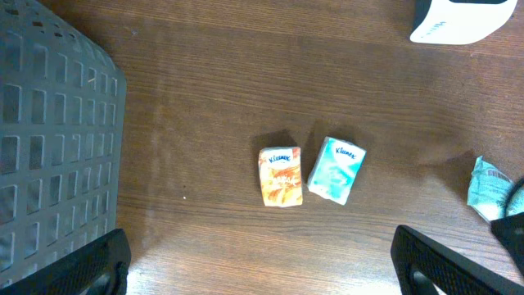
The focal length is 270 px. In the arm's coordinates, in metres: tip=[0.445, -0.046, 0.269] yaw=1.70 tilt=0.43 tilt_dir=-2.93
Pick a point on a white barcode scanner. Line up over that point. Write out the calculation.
White barcode scanner: pixel (453, 21)
Where the gripper would land: (269, 169)
Error right in the picture ≈ 0.211 m
Error up in the picture ≈ 0.177 m
Picture right, in the arm's axes = (cos(yaw), sin(yaw)) = (cos(1.70), sin(1.70)) = (-0.129, 0.992)
Picture up, in the arm's axes = (-sin(yaw), cos(yaw)) = (-0.992, -0.129)
Move = error right × picture right + error up × picture up = 0.211 × (-0.129, 0.992) + 0.177 × (-0.992, -0.129) = (-0.203, 0.186) m
Target = tip + move = (0.445, -0.046) + (-0.203, 0.186) = (0.242, 0.140) m
Length of the move = √((-0.203)² + 0.186²) = 0.275 m
Lined up before the move (within 0.02 m)? 0.275 ≥ 0.02, so no
